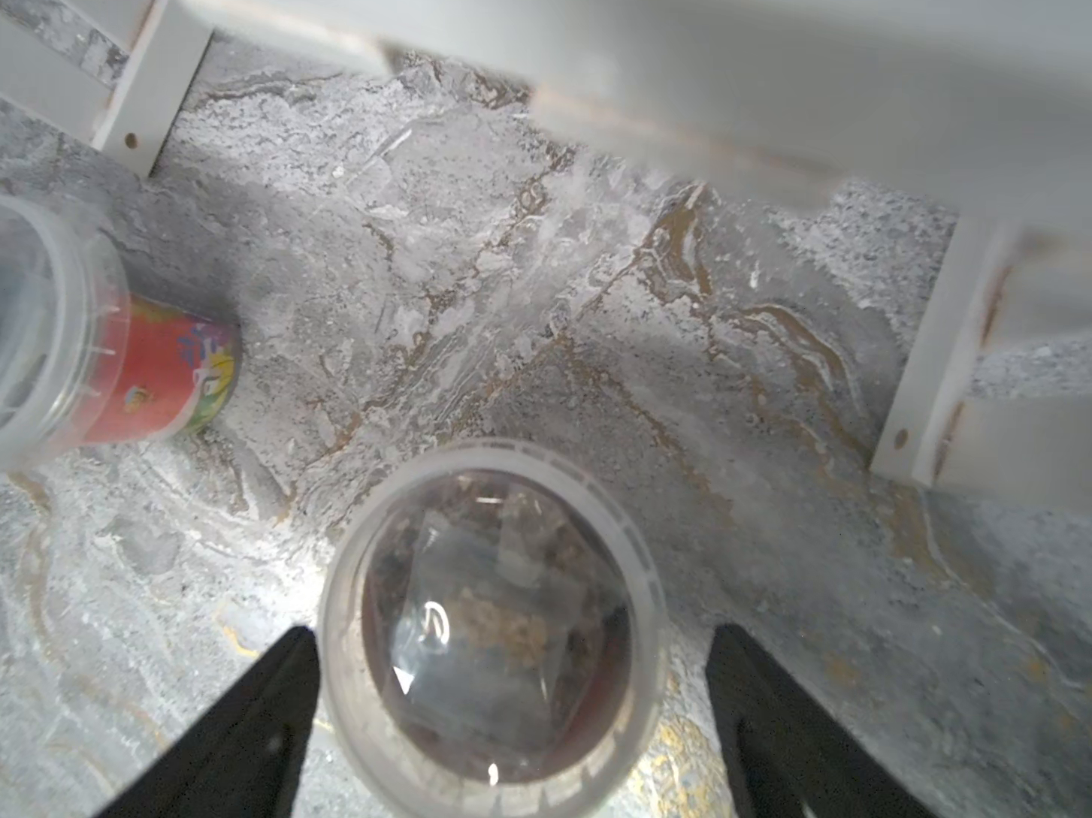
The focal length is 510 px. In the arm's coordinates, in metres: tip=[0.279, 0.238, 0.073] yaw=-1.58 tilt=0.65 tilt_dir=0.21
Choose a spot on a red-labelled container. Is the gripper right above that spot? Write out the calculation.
Red-labelled container: at (22, 362)
Spot straight below the gripper: (554, 580)
Offset right in the picture: about -0.131 m
Offset up in the picture: about 0.055 m
Picture right, in the arm's axes = (cos(yaw), sin(yaw)) = (cos(-1.58), sin(-1.58)) = (-0.009, -1.000)
Picture up, in the arm's axes = (-sin(yaw), cos(yaw)) = (1.000, -0.009)
Move = offset right * picture right + offset up * picture up = -0.131 * (-0.009, -1.000) + 0.055 * (1.000, -0.009) = (0.056, 0.131) m
Target = tip + move = (0.279, 0.238) + (0.056, 0.131) = (0.335, 0.369) m
Distance to move = sqrt(0.056^2 + 0.131^2) = 0.142 m
Lined up (within 0.02 m)? 0.142 >= 0.02, so no
